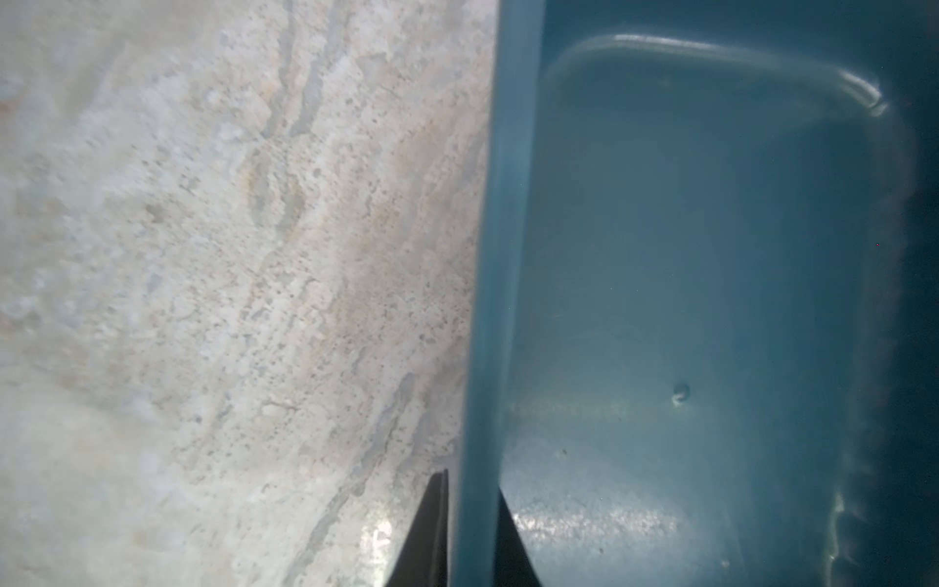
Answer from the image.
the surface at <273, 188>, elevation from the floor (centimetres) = 0.0
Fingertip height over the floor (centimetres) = 2.1
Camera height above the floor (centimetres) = 11.1
